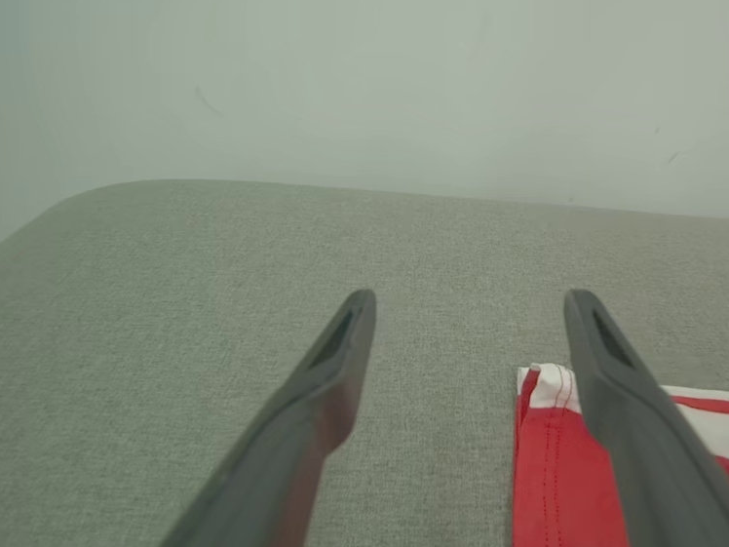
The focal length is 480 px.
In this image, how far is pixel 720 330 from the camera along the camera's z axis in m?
0.263

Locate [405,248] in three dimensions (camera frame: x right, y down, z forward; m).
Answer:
(0.030, -0.018, 0.349)

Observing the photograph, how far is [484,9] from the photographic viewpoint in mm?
473

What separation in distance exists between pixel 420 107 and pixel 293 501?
52.7 centimetres

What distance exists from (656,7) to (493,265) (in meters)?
0.371

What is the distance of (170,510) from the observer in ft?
0.695

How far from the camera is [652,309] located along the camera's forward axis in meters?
0.281

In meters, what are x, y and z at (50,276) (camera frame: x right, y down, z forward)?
(-0.201, 0.001, 0.349)

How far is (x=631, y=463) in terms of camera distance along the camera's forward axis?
6.6 cm

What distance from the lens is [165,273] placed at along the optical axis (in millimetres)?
339

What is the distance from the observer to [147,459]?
231mm

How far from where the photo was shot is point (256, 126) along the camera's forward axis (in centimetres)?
58.3

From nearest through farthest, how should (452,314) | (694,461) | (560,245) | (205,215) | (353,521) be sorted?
(694,461) < (353,521) < (452,314) < (560,245) < (205,215)

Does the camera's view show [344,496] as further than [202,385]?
No

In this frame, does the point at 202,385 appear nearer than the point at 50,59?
Yes

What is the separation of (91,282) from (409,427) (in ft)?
0.759

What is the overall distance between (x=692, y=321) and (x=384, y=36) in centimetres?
41.5

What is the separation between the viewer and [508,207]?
407mm

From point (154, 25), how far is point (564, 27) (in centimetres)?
43.6

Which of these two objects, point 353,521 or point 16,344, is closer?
point 353,521

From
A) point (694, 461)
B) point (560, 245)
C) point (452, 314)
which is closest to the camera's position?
point (694, 461)

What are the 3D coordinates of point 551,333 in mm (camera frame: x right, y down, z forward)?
(109, 36, 268)

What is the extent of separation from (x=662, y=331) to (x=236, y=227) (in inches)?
12.09
